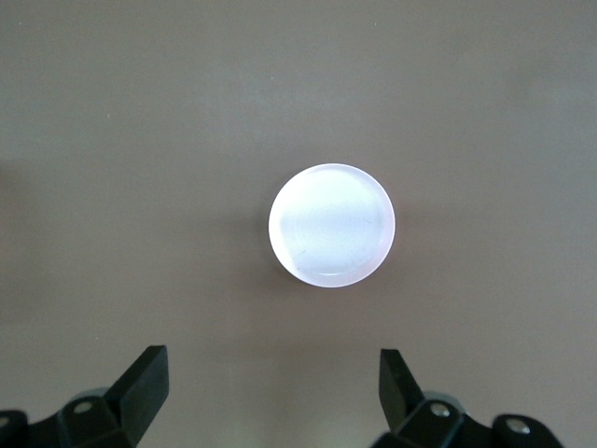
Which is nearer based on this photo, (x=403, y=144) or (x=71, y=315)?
(x=403, y=144)

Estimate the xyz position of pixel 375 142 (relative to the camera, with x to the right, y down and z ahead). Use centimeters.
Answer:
(10.9, -12.1, 52.5)

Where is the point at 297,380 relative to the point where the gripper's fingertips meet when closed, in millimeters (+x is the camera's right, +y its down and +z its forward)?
(5, 196, 432)

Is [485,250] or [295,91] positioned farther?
[485,250]

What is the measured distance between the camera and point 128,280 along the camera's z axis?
562 mm

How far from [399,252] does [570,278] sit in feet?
0.912

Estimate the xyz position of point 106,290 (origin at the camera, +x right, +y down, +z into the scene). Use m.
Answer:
(-0.306, 0.103, 0.565)

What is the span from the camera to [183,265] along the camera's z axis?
0.558 meters

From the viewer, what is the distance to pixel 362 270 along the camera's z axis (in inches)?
21.57

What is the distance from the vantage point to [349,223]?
544 millimetres

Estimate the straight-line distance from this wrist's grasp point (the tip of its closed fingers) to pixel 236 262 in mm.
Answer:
404

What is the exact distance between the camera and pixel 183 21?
0.494 meters

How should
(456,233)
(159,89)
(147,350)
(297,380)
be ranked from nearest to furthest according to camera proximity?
(147,350)
(159,89)
(456,233)
(297,380)

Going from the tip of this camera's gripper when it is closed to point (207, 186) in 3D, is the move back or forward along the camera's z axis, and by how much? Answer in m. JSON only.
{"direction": "forward", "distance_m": 0.372}

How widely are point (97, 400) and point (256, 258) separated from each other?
446 mm

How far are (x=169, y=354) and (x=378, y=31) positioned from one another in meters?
0.584

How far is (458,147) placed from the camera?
0.528 m

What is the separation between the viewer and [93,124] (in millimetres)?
518

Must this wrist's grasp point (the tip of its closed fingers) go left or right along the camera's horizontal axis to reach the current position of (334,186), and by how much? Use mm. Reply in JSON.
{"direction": "right", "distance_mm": 60}

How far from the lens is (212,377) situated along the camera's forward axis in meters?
0.594

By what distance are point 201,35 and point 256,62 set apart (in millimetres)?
83

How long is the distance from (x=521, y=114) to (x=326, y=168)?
0.294 metres

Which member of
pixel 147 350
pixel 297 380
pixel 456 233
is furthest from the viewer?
pixel 297 380

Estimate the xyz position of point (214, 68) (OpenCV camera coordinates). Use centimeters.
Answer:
(-12.2, -22.1, 50.5)

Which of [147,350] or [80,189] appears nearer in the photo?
[147,350]

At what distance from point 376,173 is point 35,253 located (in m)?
0.535

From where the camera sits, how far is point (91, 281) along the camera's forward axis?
1.844ft
